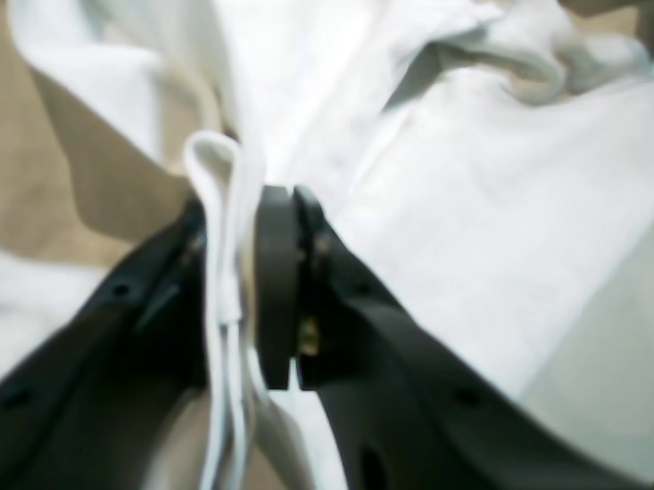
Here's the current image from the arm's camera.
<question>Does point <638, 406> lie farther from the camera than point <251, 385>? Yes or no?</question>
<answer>yes</answer>
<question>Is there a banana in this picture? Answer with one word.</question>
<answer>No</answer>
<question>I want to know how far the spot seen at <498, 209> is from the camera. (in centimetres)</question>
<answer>16.5</answer>
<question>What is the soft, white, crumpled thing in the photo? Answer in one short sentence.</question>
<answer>It is a piece of white fabric, possibly a garment.</answer>
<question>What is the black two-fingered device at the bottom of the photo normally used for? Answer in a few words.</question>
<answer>Gripping and holding things</answer>
